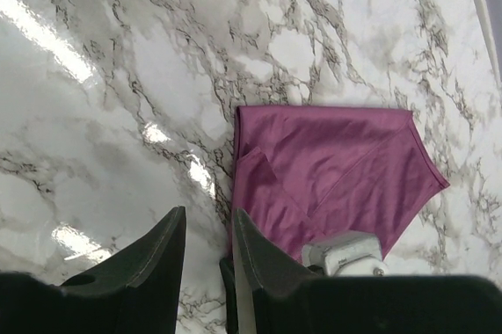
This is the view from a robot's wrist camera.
Robot self-check: advance 30 cm in gripper direction; still short of the cloth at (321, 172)? Write 1 for yes and 0 for no.
Answer: 0
In order to align with the cloth, should the arm translate left or right?
Answer: Right!
